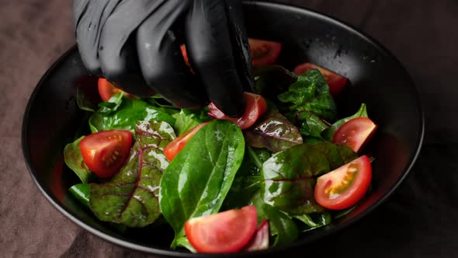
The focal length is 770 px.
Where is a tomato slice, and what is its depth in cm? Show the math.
Location: (222, 230)
Opposite edges: (188, 238), (256, 222)
Span in the image = sqrt((256 - 188)^2 + (238 - 222)^2) = 70 px
True span: about 3.4 cm
Depth = focal length * true span / span in the image = 770 * 3.4 / 70 = 37.4 cm
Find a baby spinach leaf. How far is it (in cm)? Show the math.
Location: (202, 175)
Opposite edges: (172, 246), (233, 123)
Span in the image = sqrt((233 - 172)^2 + (246 - 123)^2) = 137 px
True span: about 7.1 cm
Depth = focal length * true span / span in the image = 770 * 7.1 / 137 = 39.9 cm
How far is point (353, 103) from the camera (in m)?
0.477
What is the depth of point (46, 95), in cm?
45.3
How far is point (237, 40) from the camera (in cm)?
40.7
